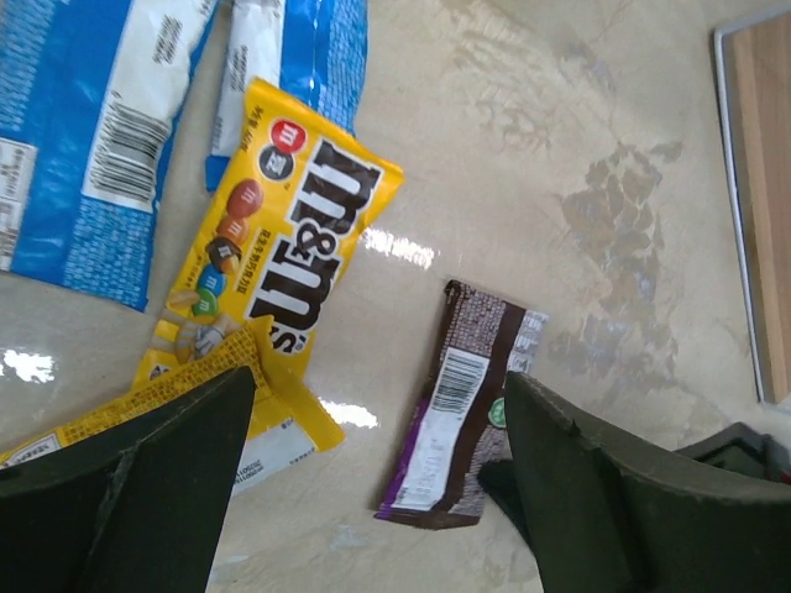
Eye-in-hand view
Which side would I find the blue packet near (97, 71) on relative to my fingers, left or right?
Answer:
left
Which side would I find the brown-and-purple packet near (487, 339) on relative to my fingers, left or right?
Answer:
right
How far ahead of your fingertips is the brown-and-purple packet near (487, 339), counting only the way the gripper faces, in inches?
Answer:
2.5
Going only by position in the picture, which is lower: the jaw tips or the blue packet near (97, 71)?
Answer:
the jaw tips
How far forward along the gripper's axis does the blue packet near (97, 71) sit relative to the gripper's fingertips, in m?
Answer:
0.070
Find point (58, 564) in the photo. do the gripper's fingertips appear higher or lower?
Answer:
higher
